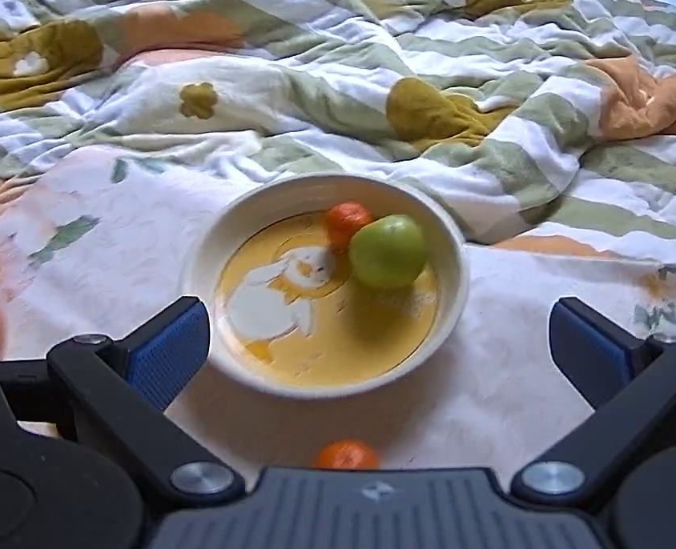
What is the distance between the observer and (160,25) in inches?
37.84

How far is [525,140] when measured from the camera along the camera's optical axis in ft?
2.312

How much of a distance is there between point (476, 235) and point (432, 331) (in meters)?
0.303

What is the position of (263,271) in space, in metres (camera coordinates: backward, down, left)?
(-0.437, -0.002, 0.055)

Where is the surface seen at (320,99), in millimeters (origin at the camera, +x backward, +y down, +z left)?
(-837, -251, 26)

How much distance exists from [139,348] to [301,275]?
0.329m

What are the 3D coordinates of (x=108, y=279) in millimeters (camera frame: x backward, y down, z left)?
(-450, 9, 181)

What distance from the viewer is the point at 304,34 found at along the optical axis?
964 mm

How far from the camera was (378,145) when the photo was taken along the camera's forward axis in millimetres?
812

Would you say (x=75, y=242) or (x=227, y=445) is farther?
(x=75, y=242)

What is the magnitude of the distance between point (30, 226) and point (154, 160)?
140 millimetres

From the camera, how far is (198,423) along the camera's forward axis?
1.206ft

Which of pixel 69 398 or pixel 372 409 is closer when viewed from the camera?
pixel 69 398

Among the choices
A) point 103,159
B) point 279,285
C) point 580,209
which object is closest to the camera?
point 279,285

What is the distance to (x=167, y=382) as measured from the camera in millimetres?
113

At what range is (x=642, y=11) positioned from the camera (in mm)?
1004

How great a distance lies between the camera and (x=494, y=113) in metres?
0.820

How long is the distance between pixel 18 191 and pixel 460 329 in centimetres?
71.9

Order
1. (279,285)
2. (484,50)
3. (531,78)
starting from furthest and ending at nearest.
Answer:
(484,50)
(531,78)
(279,285)

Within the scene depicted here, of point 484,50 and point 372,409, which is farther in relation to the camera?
point 484,50

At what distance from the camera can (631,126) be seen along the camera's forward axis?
2.523ft

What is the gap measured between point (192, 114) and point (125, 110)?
0.380 ft

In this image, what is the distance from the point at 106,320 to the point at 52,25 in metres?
0.856
